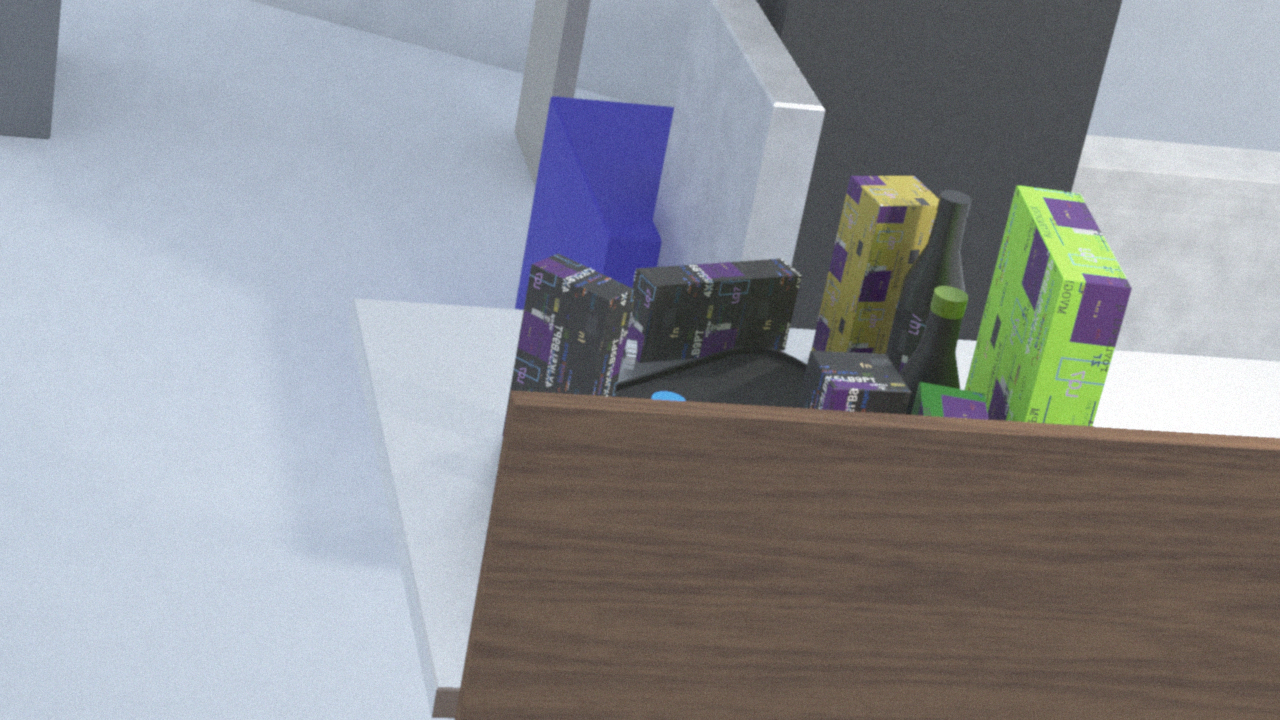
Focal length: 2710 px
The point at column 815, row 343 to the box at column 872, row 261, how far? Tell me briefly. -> The point at column 815, row 343 and the box at column 872, row 261 are 0.14 m apart.
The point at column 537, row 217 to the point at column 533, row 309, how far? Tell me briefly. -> The point at column 537, row 217 and the point at column 533, row 309 are 2.12 m apart.
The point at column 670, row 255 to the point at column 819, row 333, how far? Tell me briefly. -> The point at column 670, row 255 and the point at column 819, row 333 are 1.28 m apart.
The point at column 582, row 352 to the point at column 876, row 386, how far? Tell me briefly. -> The point at column 582, row 352 and the point at column 876, row 386 are 0.28 m apart.
